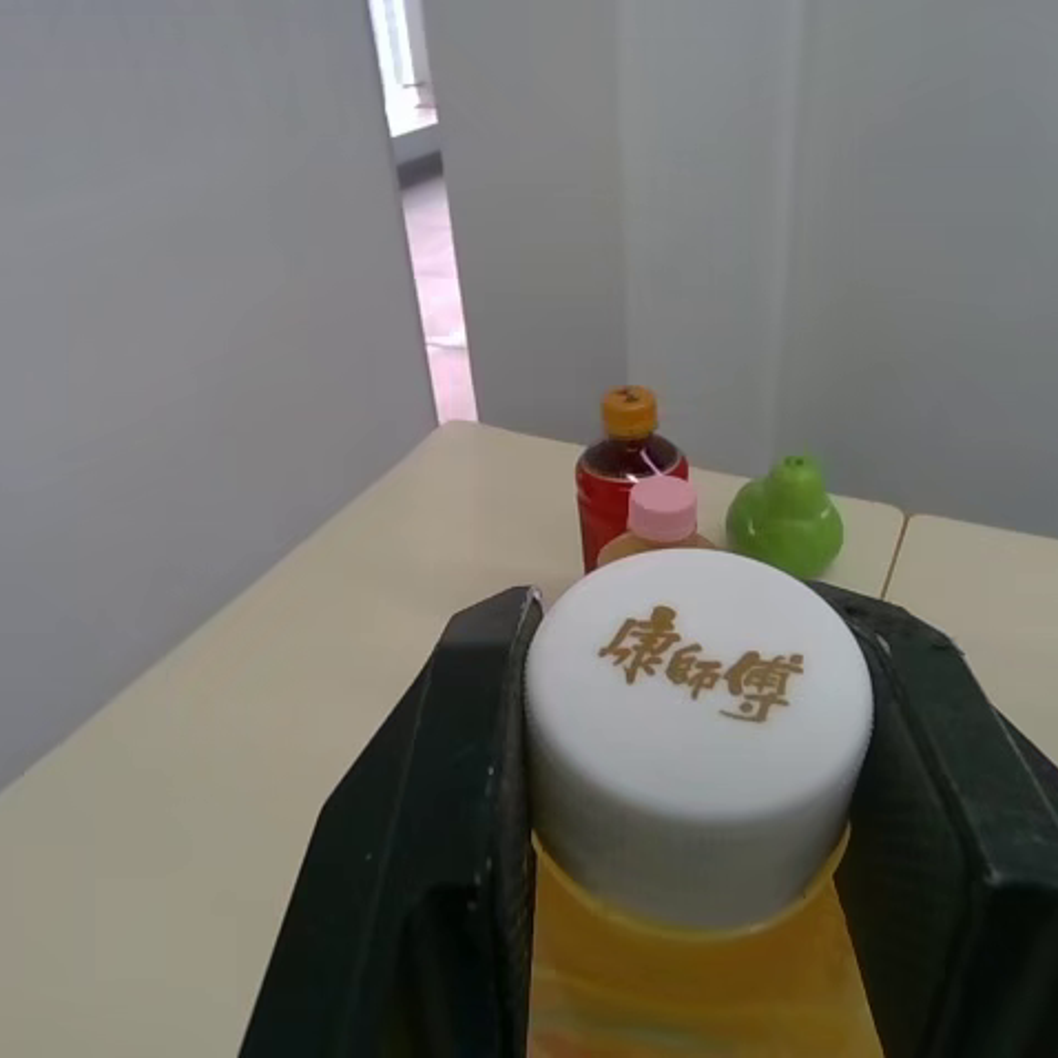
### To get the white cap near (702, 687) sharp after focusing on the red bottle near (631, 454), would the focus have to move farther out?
no

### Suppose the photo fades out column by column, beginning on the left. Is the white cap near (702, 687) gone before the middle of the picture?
no

